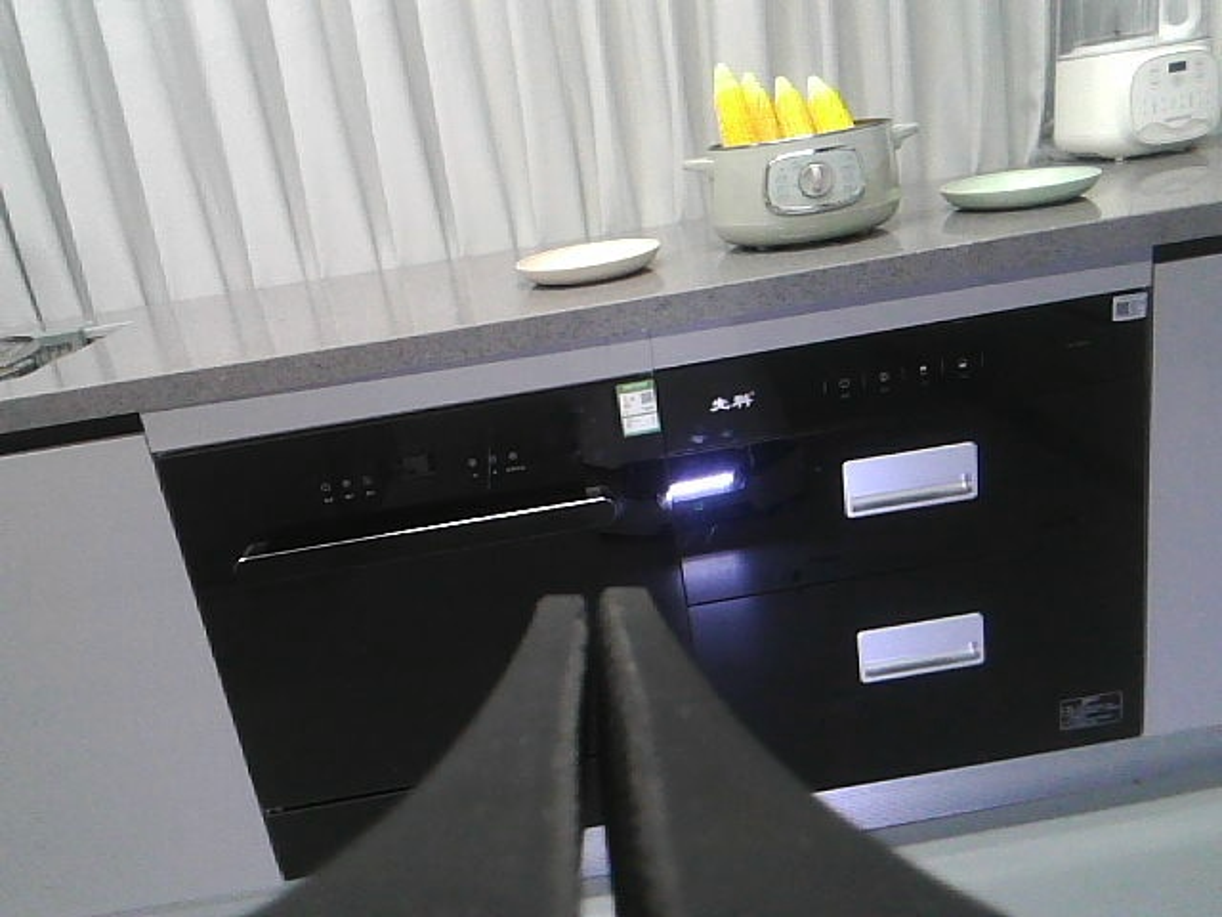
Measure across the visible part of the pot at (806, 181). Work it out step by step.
True size ~ 12.5 cm
Edges: (799, 139), (817, 240)
Apparent size = sqrt((817 - 799)**2 + (240 - 139)**2) = 103 px
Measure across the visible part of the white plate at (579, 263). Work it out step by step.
True size ~ 17.1 cm
Edges: (523, 273), (655, 251)
Apparent size = sqrt((655 - 523)**2 + (273 - 251)**2) = 134 px
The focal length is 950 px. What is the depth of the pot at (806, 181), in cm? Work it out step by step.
Distance = focal length * true size / apparent size = 950 * 12.5 / 103 = 115.3 cm
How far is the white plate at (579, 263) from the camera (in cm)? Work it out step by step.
Distance = focal length * true size / apparent size = 950 * 17.1 / 134 = 121.2 cm
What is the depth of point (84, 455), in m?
1.09
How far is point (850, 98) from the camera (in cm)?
164.5
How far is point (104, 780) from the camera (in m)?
1.26
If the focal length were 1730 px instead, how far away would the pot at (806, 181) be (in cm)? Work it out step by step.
Distance = focal length * true size / apparent size = 1730 * 12.5 / 103 = 210.0 cm
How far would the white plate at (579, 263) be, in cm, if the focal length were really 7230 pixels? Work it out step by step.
Distance = focal length * true size / apparent size = 7230 * 17.1 / 134 = 922.6 cm
